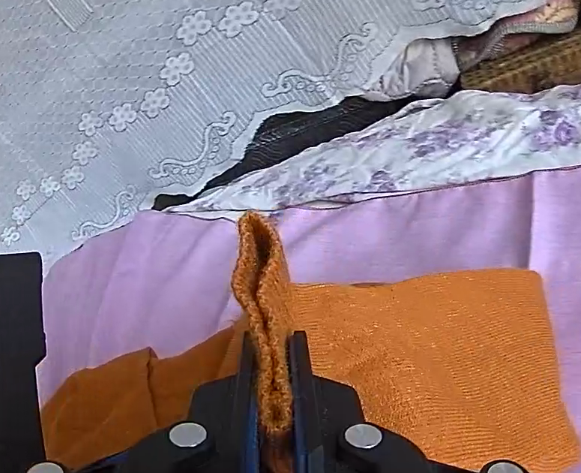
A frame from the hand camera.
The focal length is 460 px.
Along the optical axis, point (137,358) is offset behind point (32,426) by 10.8 in.
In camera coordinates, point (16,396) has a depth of 4.1 in.
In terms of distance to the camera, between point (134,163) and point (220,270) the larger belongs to point (134,163).
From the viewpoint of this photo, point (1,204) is 29.8 in away.
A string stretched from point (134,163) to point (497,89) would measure 20.3 in.
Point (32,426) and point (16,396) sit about 0.4 in from each other.
